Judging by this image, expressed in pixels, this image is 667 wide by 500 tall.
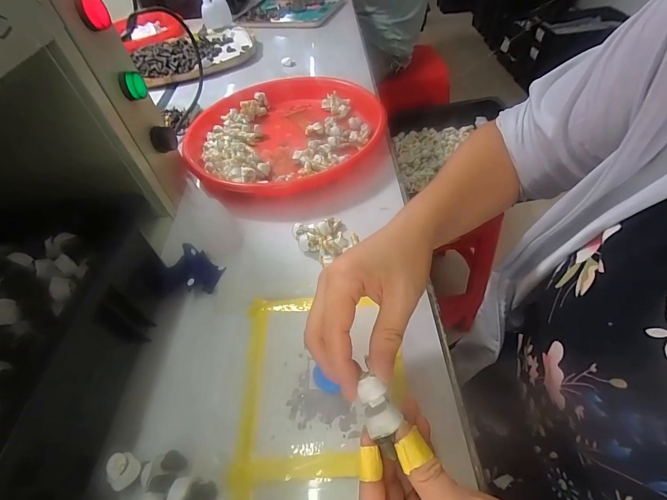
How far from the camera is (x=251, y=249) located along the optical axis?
1.277 feet

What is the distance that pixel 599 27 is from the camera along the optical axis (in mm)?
1992

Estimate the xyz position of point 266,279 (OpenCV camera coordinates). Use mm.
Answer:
(-74, 33, 365)

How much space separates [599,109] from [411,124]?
673 mm

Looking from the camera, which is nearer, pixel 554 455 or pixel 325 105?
pixel 554 455

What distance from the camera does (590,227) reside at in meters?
0.226

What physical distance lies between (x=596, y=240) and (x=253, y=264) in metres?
0.308

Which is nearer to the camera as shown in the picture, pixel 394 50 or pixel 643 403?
pixel 643 403

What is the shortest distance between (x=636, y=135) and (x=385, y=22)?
1.146m

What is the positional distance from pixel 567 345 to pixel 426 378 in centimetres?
10.1

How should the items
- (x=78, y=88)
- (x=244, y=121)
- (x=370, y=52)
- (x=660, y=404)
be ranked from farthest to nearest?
1. (x=370, y=52)
2. (x=244, y=121)
3. (x=78, y=88)
4. (x=660, y=404)

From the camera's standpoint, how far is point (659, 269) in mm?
181

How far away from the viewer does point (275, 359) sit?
296 millimetres

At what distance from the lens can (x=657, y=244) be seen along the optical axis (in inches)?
7.23

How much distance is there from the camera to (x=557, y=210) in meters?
0.259

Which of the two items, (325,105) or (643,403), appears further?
(325,105)

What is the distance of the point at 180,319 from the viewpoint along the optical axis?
0.337 m

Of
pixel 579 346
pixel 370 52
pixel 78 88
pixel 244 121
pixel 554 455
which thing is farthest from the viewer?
pixel 370 52

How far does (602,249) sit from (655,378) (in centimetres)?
7.7

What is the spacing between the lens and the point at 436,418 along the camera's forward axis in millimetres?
252

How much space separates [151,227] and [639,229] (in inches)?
18.20

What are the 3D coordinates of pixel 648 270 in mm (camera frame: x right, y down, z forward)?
(176, 11, 187)

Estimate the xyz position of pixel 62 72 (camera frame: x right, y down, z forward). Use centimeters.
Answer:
(-23.6, -15.4, 29.0)
